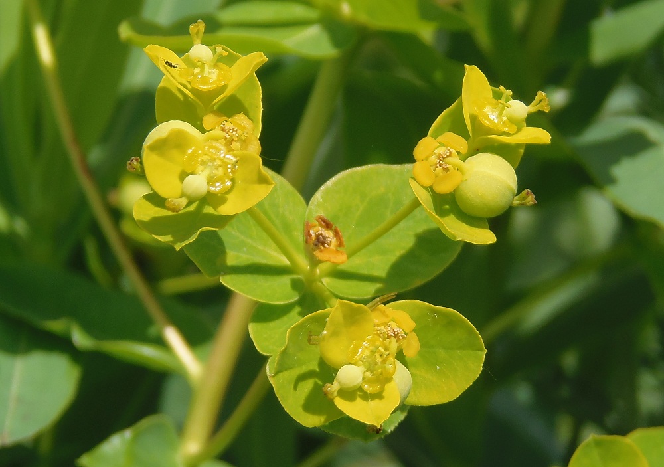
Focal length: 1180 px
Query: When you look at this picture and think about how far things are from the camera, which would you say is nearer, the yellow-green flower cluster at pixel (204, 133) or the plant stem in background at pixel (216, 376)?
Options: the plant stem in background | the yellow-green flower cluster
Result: the yellow-green flower cluster
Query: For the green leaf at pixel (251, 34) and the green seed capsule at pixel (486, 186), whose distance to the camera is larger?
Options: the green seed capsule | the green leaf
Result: the green leaf
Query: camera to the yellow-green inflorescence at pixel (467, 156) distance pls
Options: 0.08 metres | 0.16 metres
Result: 0.08 metres
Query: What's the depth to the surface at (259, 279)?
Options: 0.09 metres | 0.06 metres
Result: 0.09 metres
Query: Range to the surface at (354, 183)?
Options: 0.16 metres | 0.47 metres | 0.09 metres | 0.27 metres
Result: 0.09 metres
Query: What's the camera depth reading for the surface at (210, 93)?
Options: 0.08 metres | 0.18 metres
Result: 0.08 metres
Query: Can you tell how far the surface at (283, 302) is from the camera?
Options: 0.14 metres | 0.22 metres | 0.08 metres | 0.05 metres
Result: 0.08 metres
